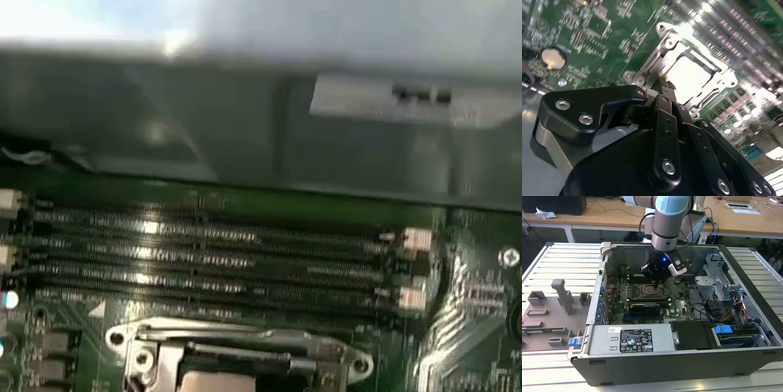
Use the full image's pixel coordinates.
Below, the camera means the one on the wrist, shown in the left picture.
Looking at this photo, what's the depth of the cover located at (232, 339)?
17.1cm.
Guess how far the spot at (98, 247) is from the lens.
17.6cm.
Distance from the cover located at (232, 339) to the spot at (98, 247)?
6.3cm.
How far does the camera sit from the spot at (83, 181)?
17.9cm.
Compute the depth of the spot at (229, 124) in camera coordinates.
9.1cm.
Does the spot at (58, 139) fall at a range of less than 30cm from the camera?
Yes.
